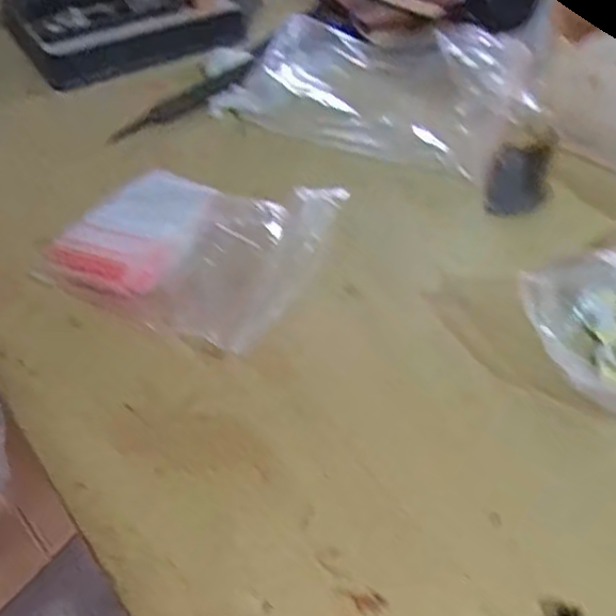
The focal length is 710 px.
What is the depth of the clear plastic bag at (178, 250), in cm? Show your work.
Opposite edges: (45, 260), (318, 260)
Actual span ≈ 18.8 cm
Span in the image = 318 - 45 = 273 px
Depth = focal length × actual span / span in the image = 710 × 18.8 / 273 = 48.9 cm
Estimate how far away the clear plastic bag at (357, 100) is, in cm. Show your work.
Opposite edges: (269, 42), (541, 110)
Actual span ≈ 24.9 cm
Span in the image = √((541 - 269)² + (110 - 42)²) = 280 px
Depth = focal length × actual span / span in the image = 710 × 24.9 / 280 = 63.1 cm
